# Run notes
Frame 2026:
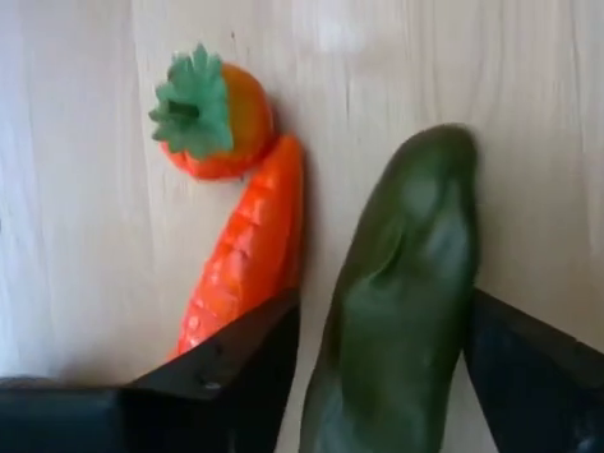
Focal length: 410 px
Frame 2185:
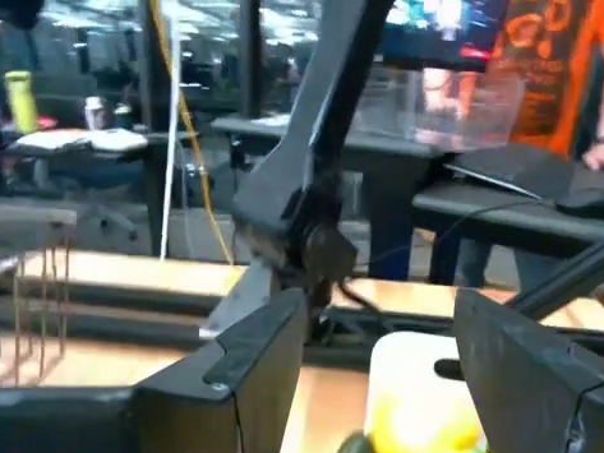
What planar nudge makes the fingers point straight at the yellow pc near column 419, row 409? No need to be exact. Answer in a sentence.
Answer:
Aligning the claw with the yellow pc near column 419, row 409 in the gripper frame takes 3cm right and 13cm down.
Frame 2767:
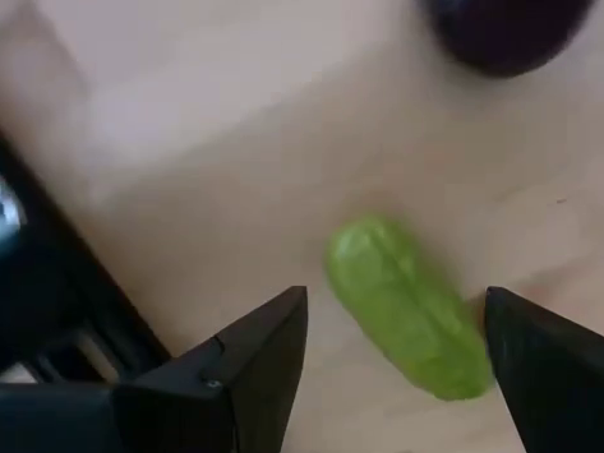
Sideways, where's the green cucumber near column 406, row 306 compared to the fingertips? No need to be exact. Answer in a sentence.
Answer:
To line the gripper up with the green cucumber near column 406, row 306, it needs to move 2cm right.
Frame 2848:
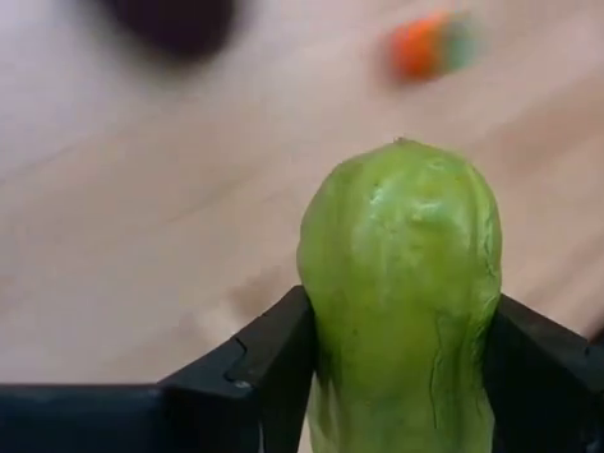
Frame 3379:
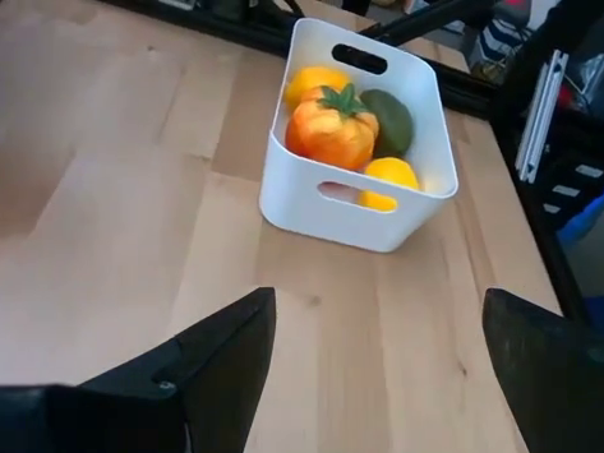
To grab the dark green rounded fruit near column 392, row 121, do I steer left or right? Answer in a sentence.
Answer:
In the photo, the dark green rounded fruit near column 392, row 121 is found to the right of the gripper.
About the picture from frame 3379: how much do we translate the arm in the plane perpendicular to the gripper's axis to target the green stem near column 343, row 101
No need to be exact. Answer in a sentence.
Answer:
Aligning the claw with the green stem near column 343, row 101 in the gripper frame takes 1cm left and 4cm up.
